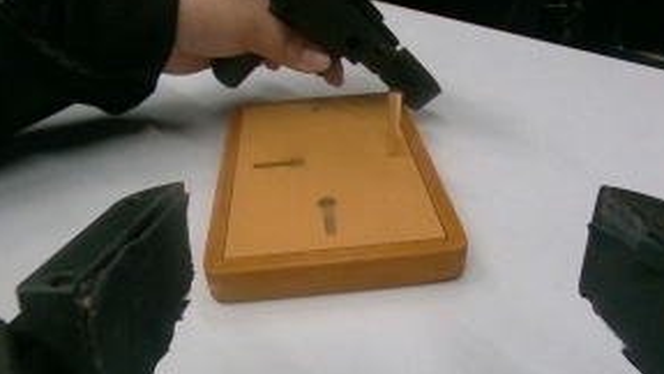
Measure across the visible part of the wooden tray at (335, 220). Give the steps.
True span ≈ 12.4 cm
Edge pixels: (213, 206), (442, 182)
Span in pixels = √((442 − 213)² + (206 − 182)²) = 230 px
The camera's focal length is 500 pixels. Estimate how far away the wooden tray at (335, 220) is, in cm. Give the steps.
Depth = focal length × true span / span in pixels = 500 × 12.4 / 230 = 27.0 cm
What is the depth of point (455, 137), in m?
0.352
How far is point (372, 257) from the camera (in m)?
0.226
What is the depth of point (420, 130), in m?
0.362
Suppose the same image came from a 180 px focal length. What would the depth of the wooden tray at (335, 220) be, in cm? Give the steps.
Depth = focal length × true span / span in pixels = 180 × 12.4 / 230 = 9.7 cm
